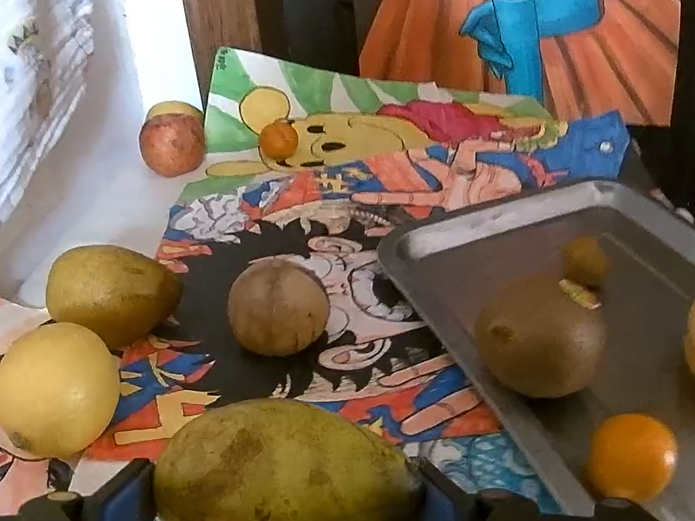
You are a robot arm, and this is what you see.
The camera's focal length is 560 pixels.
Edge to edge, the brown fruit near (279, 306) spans 5 cm.
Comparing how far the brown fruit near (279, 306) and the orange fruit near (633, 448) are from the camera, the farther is the brown fruit.
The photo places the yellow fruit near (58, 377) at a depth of 21 cm.
